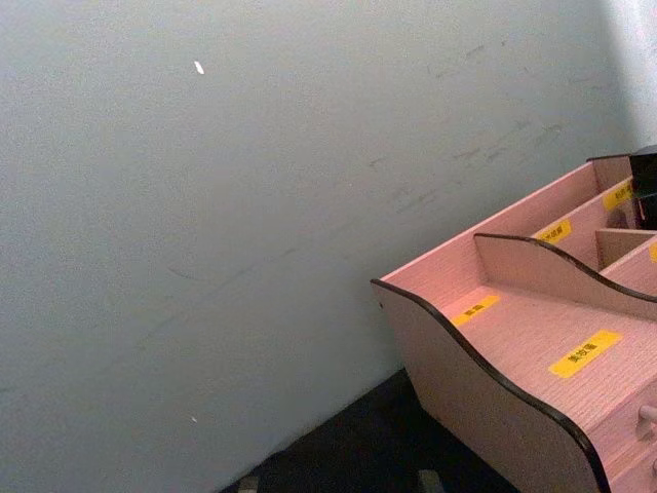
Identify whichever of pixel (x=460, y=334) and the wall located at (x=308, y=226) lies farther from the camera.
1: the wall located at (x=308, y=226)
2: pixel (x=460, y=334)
1: the wall located at (x=308, y=226)
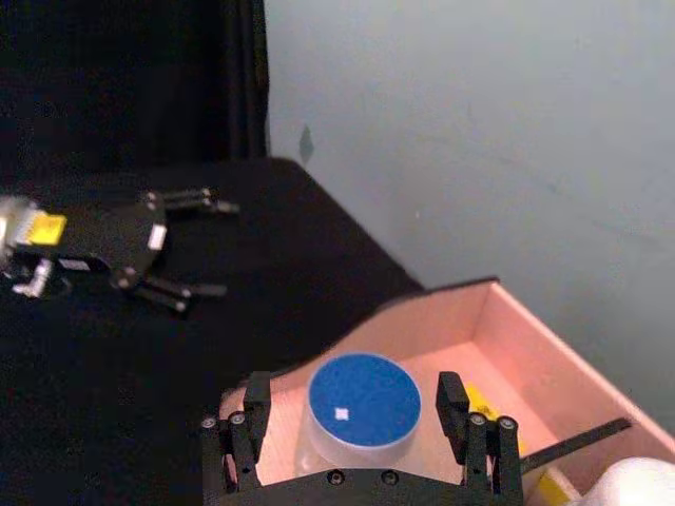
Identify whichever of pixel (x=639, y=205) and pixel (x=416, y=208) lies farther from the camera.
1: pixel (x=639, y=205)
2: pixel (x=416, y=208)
2: pixel (x=416, y=208)
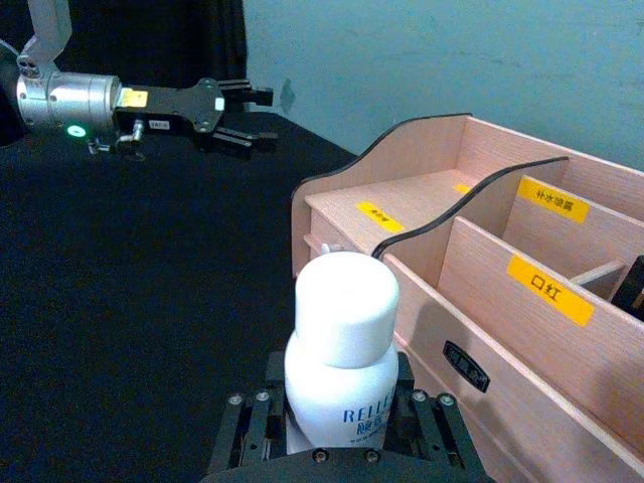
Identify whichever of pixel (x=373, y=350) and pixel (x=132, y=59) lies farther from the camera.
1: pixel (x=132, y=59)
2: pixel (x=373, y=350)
1: pixel (x=132, y=59)
